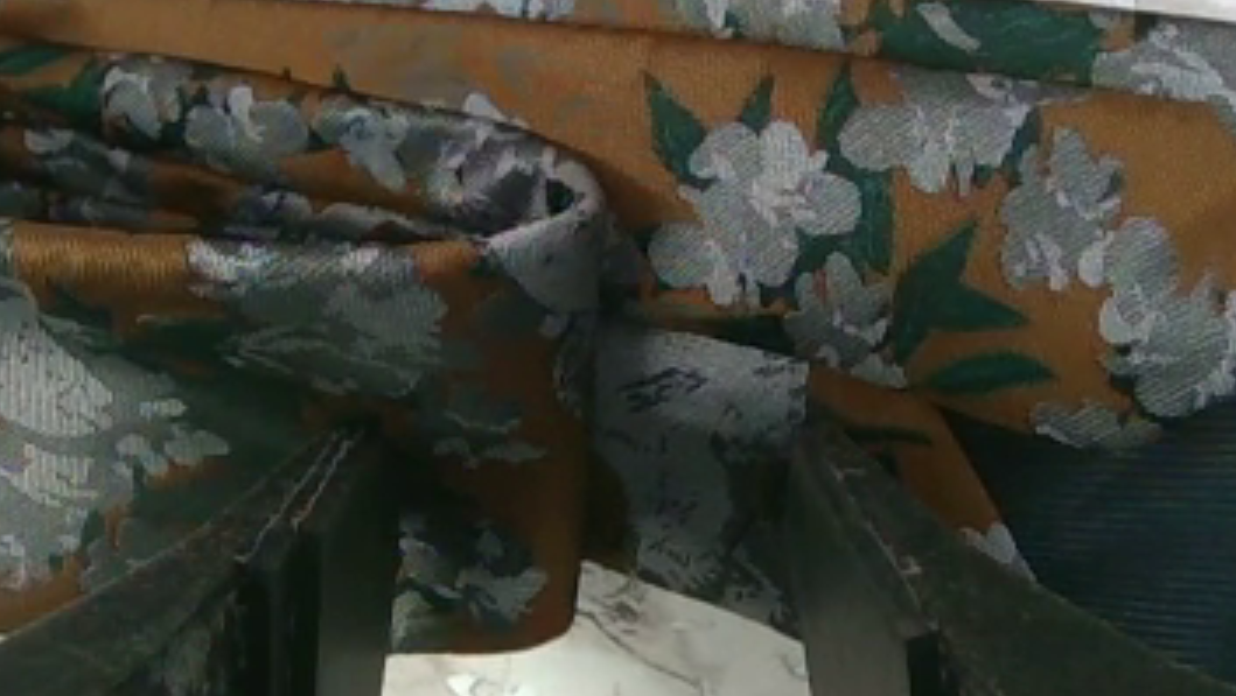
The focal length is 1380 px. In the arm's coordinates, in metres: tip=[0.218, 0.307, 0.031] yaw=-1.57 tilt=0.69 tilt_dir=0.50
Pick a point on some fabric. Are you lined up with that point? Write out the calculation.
Fabric: at (719, 204)
Going straight down, the gripper lands at: (587, 465)
Offset right in the image ≈ 0.013 m
Offset up in the image ≈ 0.028 m
Image right, in the arm's axes = (cos(yaw), sin(yaw)) = (cos(-1.57), sin(-1.57)) = (0.001, -1.000)
Image up, in the arm's axes = (-sin(yaw), cos(yaw)) = (1.000, 0.001)
Move = offset right * image right + offset up * image up = 0.013 * (0.001, -1.000) + 0.028 * (1.000, 0.001) = (0.028, -0.013) m
Target = tip + move = (0.218, 0.307) + (0.028, -0.013) = (0.246, 0.294) m
Distance to move = sqrt(0.028^2 + (-0.013)^2) = 0.031 m
Lined up (within 0.02 m)? 0.031 >= 0.02, so no
